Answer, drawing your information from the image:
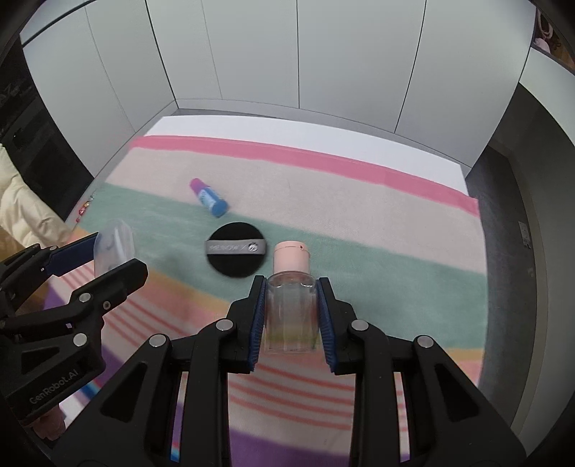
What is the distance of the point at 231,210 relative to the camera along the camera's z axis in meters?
0.224

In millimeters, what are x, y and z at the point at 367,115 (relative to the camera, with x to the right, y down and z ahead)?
(353, -494, 854)

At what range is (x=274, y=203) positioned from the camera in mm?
227

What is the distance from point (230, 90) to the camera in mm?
1009

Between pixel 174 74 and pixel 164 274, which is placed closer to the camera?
pixel 164 274

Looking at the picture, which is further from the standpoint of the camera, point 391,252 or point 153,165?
point 153,165

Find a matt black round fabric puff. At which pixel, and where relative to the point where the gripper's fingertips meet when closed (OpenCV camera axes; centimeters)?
(235, 250), offset (-4.6, -1.6, 5.8)

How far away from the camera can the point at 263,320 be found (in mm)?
100

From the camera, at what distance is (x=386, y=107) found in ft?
2.555

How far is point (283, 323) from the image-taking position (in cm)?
10.2

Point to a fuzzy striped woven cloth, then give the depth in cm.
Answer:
(377, 230), 20.6 cm

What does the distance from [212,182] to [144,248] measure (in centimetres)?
11.1

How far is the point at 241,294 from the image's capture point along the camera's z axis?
0.181m

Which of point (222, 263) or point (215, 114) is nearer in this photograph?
point (222, 263)

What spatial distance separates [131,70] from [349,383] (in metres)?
1.496

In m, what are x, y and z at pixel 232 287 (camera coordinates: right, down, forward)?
(-0.048, 0.054, 0.184)

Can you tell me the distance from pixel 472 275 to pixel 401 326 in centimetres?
10.7

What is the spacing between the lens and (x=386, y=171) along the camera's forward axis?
9.66 inches

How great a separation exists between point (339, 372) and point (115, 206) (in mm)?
321
